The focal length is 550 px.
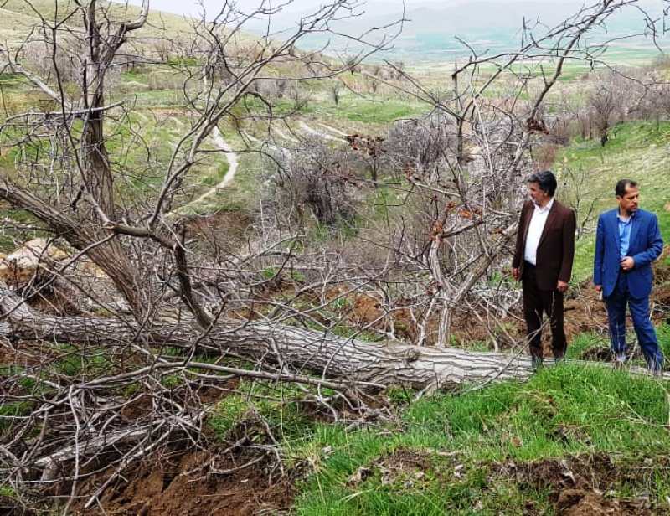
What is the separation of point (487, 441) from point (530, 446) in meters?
0.29

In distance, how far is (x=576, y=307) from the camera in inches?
303

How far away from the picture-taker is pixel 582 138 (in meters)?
30.5

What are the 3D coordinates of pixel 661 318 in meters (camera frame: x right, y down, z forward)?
(3.80, 0.71, 6.39)

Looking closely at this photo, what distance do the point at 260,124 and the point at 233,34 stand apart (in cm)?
957

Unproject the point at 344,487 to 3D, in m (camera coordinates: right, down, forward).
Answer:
(0.05, 1.27, 3.03)

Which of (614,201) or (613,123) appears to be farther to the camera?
(613,123)

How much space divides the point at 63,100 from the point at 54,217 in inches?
44.8

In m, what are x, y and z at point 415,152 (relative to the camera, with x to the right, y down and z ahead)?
(2.61, -3.43, 17.72)

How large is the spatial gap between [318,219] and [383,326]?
43.0ft

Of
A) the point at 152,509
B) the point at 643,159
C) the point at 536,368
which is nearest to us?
the point at 152,509

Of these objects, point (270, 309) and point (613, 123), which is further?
point (613, 123)

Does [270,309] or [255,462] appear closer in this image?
[255,462]

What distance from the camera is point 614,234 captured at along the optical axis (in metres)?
4.39

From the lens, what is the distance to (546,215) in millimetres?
4434

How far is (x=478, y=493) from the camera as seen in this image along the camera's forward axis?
111 inches

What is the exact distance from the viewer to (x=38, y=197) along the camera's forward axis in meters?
4.18

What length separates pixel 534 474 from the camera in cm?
283

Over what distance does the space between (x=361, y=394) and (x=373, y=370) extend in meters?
0.26

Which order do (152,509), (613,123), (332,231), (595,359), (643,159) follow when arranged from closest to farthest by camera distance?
(152,509)
(595,359)
(332,231)
(643,159)
(613,123)

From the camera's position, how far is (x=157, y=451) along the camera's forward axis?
4.02 m

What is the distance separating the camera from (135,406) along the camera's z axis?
4.84m

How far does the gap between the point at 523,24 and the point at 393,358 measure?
118 inches
